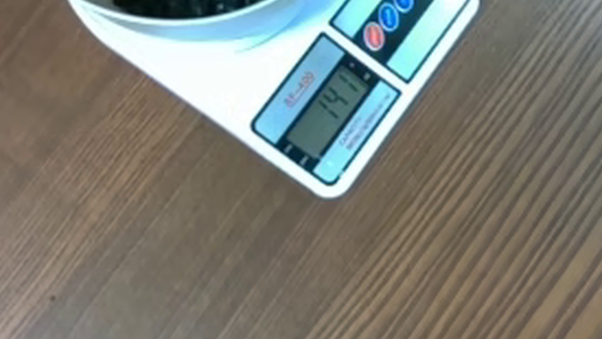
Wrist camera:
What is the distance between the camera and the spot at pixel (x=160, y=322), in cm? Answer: 39.6 cm
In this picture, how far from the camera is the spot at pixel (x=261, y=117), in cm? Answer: 39.2 cm
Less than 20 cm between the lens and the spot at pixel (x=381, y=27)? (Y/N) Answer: N
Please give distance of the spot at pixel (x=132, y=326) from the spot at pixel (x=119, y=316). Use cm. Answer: 0.9 cm
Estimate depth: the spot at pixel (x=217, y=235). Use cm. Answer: 40.4 cm
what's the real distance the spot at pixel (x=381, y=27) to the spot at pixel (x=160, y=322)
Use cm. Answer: 20.2 cm
